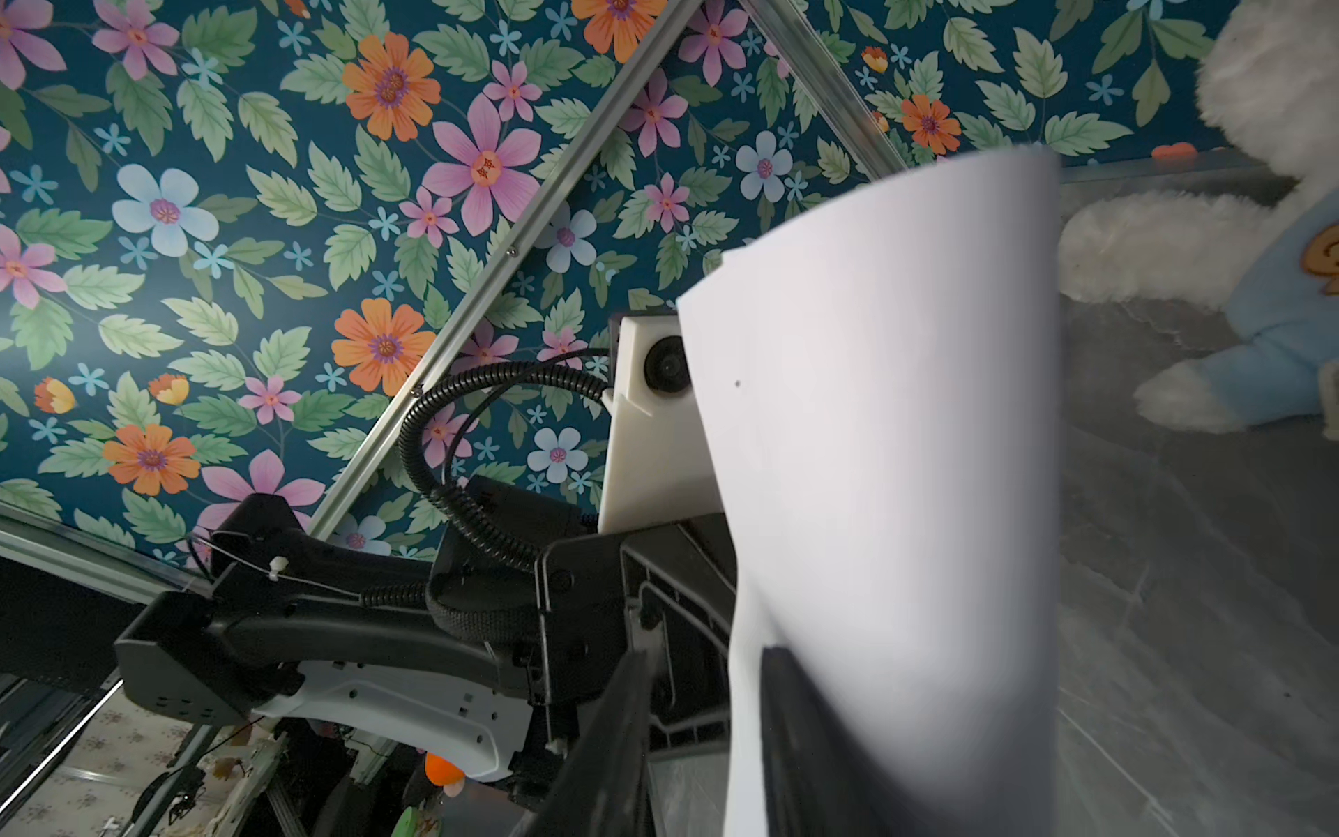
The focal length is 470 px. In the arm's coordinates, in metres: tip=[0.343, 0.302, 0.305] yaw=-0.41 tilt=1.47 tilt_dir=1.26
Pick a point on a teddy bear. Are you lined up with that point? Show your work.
Teddy bear: at (1238, 257)
Going straight down, the gripper lands at: (730, 696)
Offset right in the image ≈ 0.229 m
Offset up in the image ≈ 0.226 m
Image right, in the arm's axes = (cos(yaw), sin(yaw)) = (cos(-0.41), sin(-0.41)) = (0.917, -0.399)
Image up, in the arm's axes = (-sin(yaw), cos(yaw)) = (0.399, 0.917)
Move = offset right * image right + offset up * image up = 0.229 * (0.917, -0.399) + 0.226 * (0.399, 0.917) = (0.300, 0.116) m
Target = tip + move = (0.343, 0.302) + (0.300, 0.116) = (0.643, 0.418) m
Length of the move = sqrt(0.300^2 + 0.116^2) = 0.322 m
Lined up (within 0.02 m)? 0.322 >= 0.02, so no
